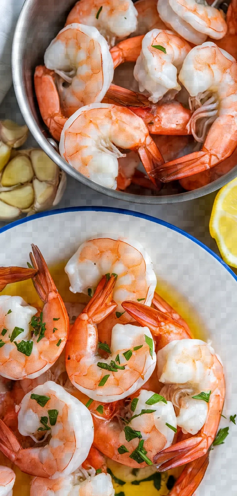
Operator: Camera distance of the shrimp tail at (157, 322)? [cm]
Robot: About 32.8 cm
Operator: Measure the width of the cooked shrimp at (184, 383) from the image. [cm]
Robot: About 3.4 cm
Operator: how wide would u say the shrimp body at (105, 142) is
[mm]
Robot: About 49 mm
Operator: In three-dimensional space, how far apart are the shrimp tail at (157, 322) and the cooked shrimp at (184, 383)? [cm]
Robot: About 3.6 cm
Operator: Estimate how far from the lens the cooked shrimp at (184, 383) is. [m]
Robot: About 0.328 m
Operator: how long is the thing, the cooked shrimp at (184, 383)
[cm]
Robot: About 7.8 cm
